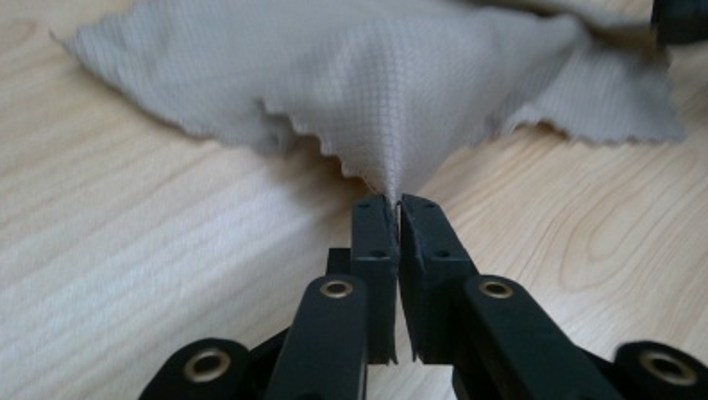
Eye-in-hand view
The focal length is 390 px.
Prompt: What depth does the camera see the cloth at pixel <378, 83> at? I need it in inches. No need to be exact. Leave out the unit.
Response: 5

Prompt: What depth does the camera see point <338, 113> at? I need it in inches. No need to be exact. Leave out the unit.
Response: 5

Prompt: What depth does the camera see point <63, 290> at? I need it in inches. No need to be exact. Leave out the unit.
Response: 5

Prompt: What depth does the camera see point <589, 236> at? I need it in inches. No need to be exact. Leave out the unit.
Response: 7

